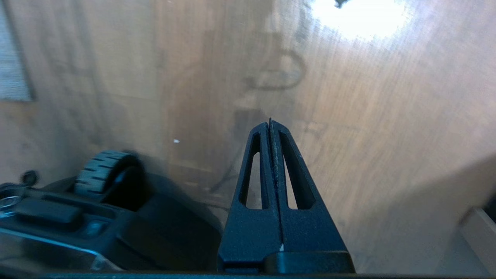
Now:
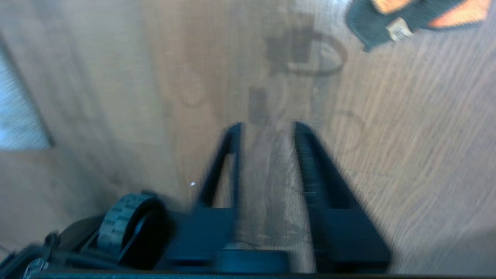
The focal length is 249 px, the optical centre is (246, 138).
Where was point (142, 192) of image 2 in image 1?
[123, 151]
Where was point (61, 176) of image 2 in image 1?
[36, 136]
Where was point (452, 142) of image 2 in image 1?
[404, 95]
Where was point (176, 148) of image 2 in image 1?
[164, 102]
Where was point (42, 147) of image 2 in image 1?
[22, 98]
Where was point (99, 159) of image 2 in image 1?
[81, 115]
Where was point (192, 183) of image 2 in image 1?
[175, 141]
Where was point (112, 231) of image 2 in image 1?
[92, 177]
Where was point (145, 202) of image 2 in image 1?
[126, 157]
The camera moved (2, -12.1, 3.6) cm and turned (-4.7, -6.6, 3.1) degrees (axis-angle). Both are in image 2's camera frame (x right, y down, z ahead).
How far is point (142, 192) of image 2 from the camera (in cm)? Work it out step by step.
Match in image 1: (123, 151)
Lens distortion: small
Corrected for the turn = (123, 151) rotated by (4.7, 6.6, -3.1) degrees = (157, 136)
Disparity in y = 136 - 192 = -56 px
Pixels from centre = 136 - 138 = -2 px
Depth = (focal length * move down - pixels from centre * move ahead) / disparity = (249 * (-12.1) - (-2) * 3.6) / (-56) = (-3012.9 - (-7.2)) / (-56) = -3005.7 / (-56) = 53.7 cm
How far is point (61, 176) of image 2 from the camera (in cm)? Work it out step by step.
Match in image 1: (36, 136)
Lens distortion: small
Corrected for the turn = (36, 136) rotated by (4.7, 6.6, -3.1) degrees = (80, 126)
Disparity in y = 126 - 176 = -50 px
Pixels from centre = 126 - 138 = -12 px
Depth = (focal length * move down - pixels from centre * move ahead) / disparity = (249 * (-12.1) - (-12) * 3.6) / (-50) = (-3012.9 - (-43.2)) / (-50) = -2969.7 / (-50) = 59.4 cm
